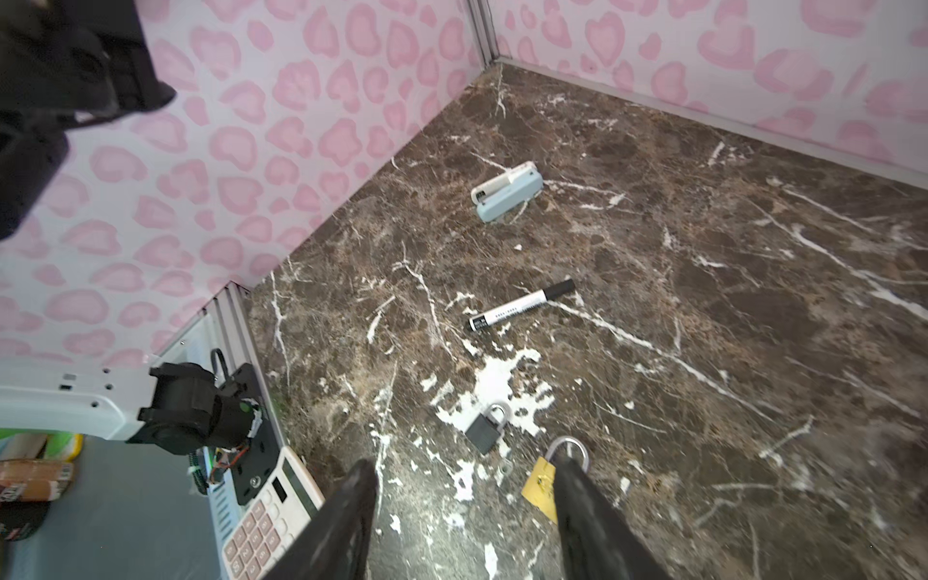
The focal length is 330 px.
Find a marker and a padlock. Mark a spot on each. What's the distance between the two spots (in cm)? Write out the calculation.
Marker: pixel (536, 298), depth ~ 40.2 cm
Padlock: pixel (485, 431), depth ~ 35.8 cm
Difference in the image plane ~ 15.1 cm
Depth difference = 40.2 - 35.8 = 4.4 cm
Total distance = sqrt(difference in the image plane**2 + depth difference**2) = sqrt(15.1**2 + 4.4**2) = 15.7 cm
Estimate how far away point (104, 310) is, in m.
0.577
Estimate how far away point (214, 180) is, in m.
0.575
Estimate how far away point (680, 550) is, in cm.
27.0
